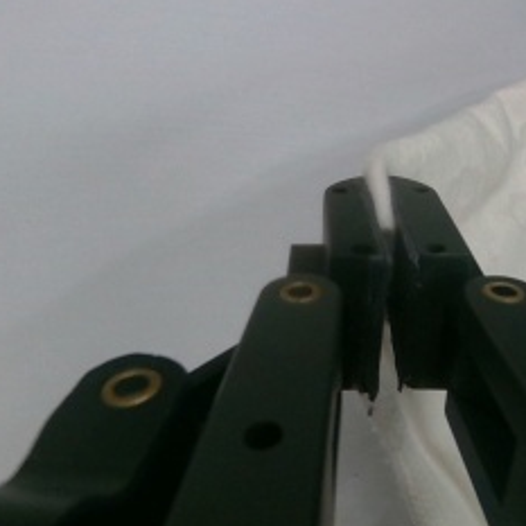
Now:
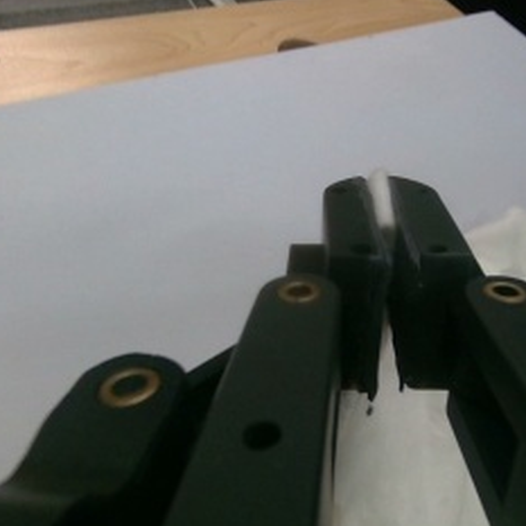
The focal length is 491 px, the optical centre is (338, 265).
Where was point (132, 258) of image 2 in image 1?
[25, 145]
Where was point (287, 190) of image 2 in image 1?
[247, 44]
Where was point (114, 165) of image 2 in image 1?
out of view
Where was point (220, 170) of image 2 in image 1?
[151, 20]
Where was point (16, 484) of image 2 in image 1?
on the gripper
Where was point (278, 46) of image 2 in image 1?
out of view
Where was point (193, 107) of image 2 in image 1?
out of view
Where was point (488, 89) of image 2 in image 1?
out of view
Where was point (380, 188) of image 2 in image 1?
on the gripper
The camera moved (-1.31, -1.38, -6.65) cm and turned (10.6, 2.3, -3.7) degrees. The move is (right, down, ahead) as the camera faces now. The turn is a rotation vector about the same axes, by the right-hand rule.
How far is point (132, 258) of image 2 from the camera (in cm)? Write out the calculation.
Same point in image 1: (25, 145)
Lens distortion: small
Corrected for the turn = (25, 145) rotated by (-10.6, -2.3, 3.7) degrees = (13, 216)
Parallax in x = 13 - 132 = -119 px
Pixels from centre = 13 - 338 = -325 px
Depth = (focal length * move right - pixels from centre * move ahead) / parallax = (491 * (-1.31) - (-325) * (-6.65)) / (-119) = (-643.21 - 2161.25) / (-119) = -2804.46 / (-119) = 23.6 cm
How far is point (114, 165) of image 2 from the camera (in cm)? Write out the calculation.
Same point in image 1: out of view, so can't triangulate
Depth ~ 26.2 cm
